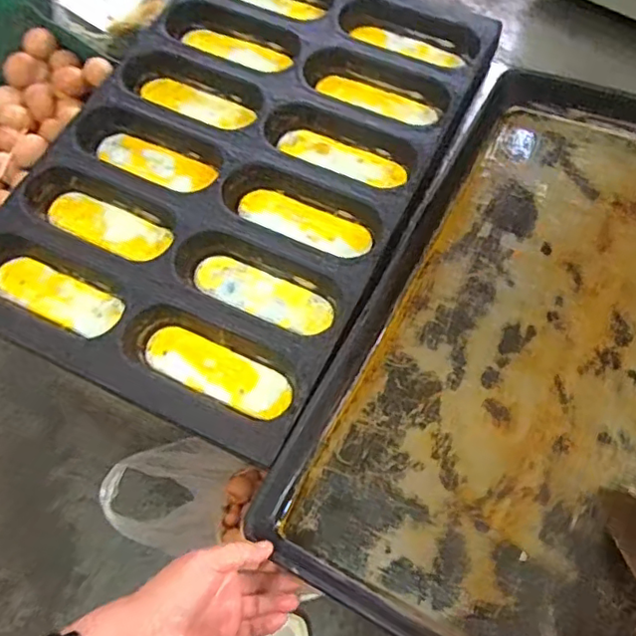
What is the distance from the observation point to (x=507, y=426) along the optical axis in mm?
549

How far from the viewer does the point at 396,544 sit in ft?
1.696

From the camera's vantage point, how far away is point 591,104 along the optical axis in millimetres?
690

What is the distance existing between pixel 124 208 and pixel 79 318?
140 mm

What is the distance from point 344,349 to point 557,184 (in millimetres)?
323

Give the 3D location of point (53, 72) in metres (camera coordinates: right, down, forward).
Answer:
(-0.409, -0.382, 0.948)

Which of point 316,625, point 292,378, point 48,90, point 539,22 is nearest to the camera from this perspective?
point 292,378

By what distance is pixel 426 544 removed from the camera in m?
0.511

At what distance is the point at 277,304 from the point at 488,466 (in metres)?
0.269

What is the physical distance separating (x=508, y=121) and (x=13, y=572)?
51.33 inches

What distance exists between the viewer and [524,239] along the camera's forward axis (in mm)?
637

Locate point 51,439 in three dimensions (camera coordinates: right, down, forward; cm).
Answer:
(-60.5, 27.8, 138.3)

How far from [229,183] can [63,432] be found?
95.5 centimetres

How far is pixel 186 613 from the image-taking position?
1.408 ft

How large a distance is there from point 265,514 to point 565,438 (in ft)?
0.928

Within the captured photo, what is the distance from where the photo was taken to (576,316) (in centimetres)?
58.0

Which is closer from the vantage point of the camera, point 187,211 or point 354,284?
point 354,284

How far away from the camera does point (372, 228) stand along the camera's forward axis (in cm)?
64.4

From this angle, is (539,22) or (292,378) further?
(539,22)

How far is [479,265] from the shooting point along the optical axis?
630 millimetres

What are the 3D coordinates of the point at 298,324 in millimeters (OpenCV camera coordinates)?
(-20, 8, 618)

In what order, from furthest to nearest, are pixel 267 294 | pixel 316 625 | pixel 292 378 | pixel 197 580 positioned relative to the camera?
pixel 316 625
pixel 267 294
pixel 292 378
pixel 197 580
